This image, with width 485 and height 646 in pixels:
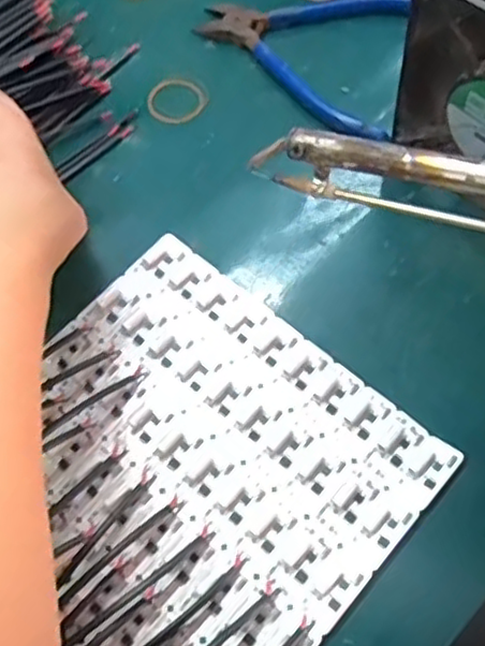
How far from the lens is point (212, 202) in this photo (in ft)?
1.320

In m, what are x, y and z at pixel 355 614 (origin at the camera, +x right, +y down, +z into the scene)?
(0.049, 0.126, 0.294)

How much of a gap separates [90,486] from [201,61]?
272 millimetres

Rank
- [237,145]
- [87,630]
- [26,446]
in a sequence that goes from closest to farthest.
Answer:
[26,446] → [87,630] → [237,145]

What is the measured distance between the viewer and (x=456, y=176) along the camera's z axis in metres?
0.256

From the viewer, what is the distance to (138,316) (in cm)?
36.6

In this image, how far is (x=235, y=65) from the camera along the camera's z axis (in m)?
0.446

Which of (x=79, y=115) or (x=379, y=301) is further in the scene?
(x=79, y=115)

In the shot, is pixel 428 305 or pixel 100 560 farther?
pixel 428 305

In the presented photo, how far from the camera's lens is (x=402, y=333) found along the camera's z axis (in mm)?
356

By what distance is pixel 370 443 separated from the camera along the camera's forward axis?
328 mm

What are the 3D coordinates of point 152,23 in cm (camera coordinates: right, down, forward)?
(-5.7, -19.3, 46.6)

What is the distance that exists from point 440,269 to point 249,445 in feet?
0.454

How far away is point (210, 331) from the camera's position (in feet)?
1.181

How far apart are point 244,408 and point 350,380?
0.179 feet

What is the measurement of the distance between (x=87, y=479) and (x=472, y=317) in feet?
0.686

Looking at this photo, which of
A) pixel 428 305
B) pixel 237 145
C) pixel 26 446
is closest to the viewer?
pixel 26 446

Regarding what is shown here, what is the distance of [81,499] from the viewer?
0.324 metres

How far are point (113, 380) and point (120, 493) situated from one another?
5.9 centimetres

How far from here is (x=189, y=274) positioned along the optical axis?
376mm

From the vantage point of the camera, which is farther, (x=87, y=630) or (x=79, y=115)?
(x=79, y=115)

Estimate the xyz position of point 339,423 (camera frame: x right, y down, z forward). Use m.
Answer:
(0.047, 0.049, 0.333)

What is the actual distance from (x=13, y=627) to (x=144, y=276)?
0.205m
